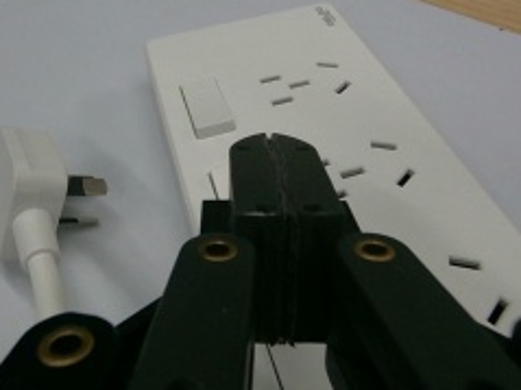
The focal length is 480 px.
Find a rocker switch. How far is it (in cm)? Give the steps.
Position in the image: (206, 107)
Opposite edges: (189, 112), (224, 100)
Size in the image = √((224 - 189)² + (112 - 100)²) = 37 px
Actual size ≈ 1.3 cm
Distance = focal length × actual size / size in the image = 480 × 1.3 / 37 = 16.9 cm
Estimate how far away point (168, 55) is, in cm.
19.2
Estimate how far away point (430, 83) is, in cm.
20.7
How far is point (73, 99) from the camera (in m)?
0.216
